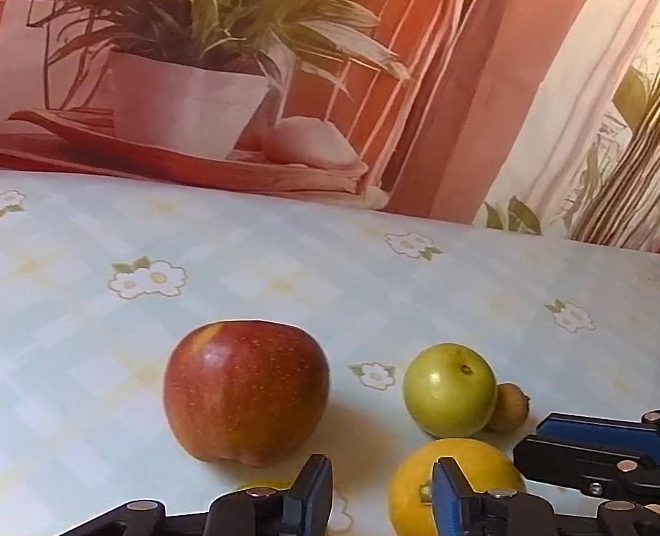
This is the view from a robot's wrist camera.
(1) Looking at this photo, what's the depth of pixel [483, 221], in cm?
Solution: approximately 59.9 cm
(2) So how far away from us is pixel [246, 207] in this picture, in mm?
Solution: approximately 391 mm
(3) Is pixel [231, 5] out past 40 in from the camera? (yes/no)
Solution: no
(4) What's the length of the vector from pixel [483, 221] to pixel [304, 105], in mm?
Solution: approximately 254 mm
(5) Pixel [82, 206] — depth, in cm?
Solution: approximately 34.1 cm
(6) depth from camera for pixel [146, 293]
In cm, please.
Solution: approximately 29.1 cm
